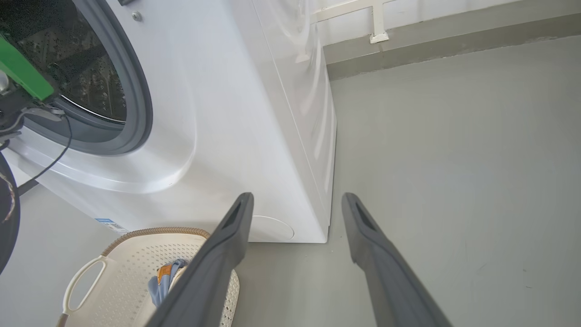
Measured from the camera, the grey gasket at pixel (141, 114) is 27.9cm away.
From the lens, pixel (121, 168) is about 38.3cm away.
The segment joining the wall skirting at pixel (454, 36) and the grey gasket at pixel (141, 114) has a length of 100.1cm.
The wall skirting at pixel (454, 36) has a depth from the camera of 77.9cm.
Going straight from pixel (386, 215) to pixel (529, 239) covers 21.8cm.
The camera sees pixel (467, 215) at a depth of 39.7cm.
Comparing how far pixel (529, 239) and pixel (535, 99) are from the camera, the farther is pixel (535, 99).
From the viewpoint of this photo, pixel (393, 184) is 49.6cm away.
